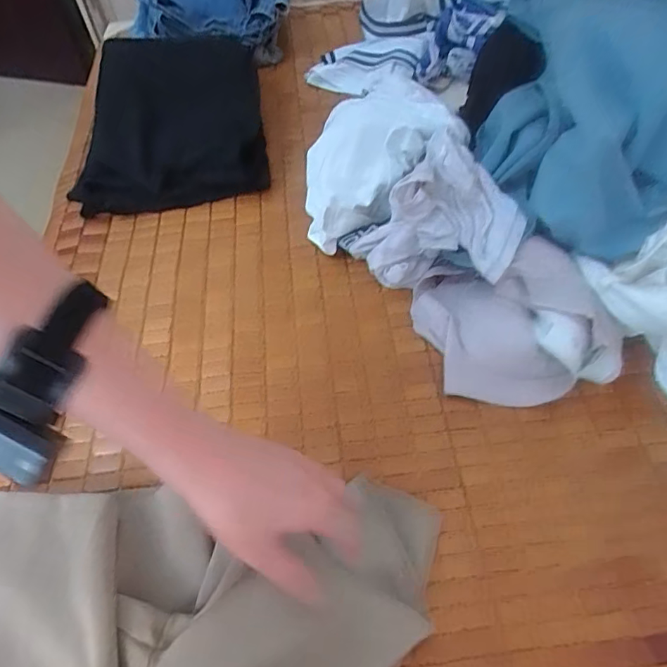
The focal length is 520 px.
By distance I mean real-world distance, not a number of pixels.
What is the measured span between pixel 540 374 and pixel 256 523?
0.31 m

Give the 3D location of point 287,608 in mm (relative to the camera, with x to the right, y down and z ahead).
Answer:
(-33, 196, 371)

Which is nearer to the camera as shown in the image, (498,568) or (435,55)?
(498,568)

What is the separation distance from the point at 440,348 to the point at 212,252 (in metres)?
0.30

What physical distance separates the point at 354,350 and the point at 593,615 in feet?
0.98

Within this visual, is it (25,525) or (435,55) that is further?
(435,55)

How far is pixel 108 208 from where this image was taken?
2.247 ft

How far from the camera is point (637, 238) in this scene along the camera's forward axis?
0.51 metres

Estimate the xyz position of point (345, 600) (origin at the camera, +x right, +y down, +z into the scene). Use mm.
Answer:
(9, 191, 372)

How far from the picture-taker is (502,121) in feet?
2.05

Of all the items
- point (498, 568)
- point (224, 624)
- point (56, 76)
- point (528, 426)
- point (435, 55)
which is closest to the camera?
point (224, 624)

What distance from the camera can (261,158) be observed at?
0.69 m

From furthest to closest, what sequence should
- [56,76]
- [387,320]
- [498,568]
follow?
1. [56,76]
2. [387,320]
3. [498,568]

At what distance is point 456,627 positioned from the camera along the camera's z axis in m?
0.39

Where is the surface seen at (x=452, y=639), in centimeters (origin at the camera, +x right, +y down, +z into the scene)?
(8.7, 22.5, 38.3)

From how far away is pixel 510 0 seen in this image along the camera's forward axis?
779 mm

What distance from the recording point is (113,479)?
0.48 metres

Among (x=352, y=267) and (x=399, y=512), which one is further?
(x=352, y=267)

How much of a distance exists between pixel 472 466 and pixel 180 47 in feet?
2.51

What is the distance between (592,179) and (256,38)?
0.64 metres

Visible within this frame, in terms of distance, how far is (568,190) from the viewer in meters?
0.53

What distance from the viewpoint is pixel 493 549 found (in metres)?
0.42

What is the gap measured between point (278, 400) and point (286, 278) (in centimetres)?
16.4
